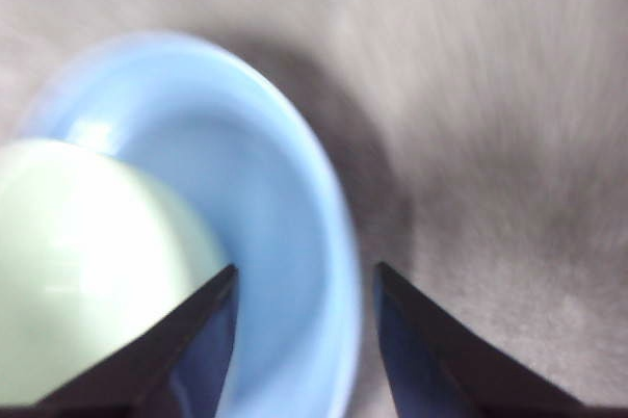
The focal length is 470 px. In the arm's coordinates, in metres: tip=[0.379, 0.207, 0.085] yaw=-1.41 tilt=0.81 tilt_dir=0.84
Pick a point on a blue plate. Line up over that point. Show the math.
Blue plate: at (166, 103)
Spot straight below the gripper: (367, 279)
Gap right in the picture ≈ -0.102 m
Gap up in the picture ≈ 0.080 m
Picture right, in the arm's axes = (cos(yaw), sin(yaw)) = (cos(-1.41), sin(-1.41)) = (0.160, -0.987)
Picture up, in the arm's axes = (-sin(yaw), cos(yaw)) = (0.987, 0.160)
Move = gap right × picture right + gap up × picture up = -0.102 × (0.160, -0.987) + 0.080 × (0.987, 0.160) = (0.063, 0.113) m
New position = tip + move = (0.379, 0.207) + (0.063, 0.113) = (0.442, 0.320) m
Length of the move = √(0.063² + 0.113²) = 0.129 m
Lined up to begin with (within 0.02 m)? 0.129 ≥ 0.02, so no
